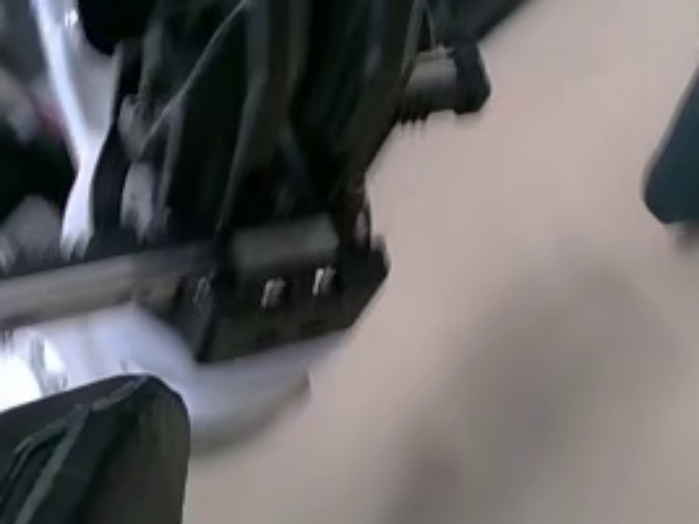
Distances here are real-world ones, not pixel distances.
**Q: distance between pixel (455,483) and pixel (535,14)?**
approx. 35.2 cm

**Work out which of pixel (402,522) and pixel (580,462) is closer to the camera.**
pixel (580,462)

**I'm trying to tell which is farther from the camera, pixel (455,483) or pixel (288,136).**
pixel (455,483)

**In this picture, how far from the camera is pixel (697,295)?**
approx. 24.9 cm

